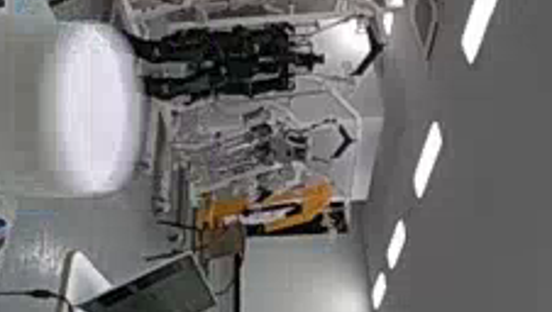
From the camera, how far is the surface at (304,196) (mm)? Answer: 6285
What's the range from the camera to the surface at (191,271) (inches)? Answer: 42.4
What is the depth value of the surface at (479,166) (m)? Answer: 4.415
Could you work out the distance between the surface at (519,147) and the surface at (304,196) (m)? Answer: 2.900
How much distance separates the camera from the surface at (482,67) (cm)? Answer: 422.9
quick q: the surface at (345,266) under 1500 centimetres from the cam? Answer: Yes.
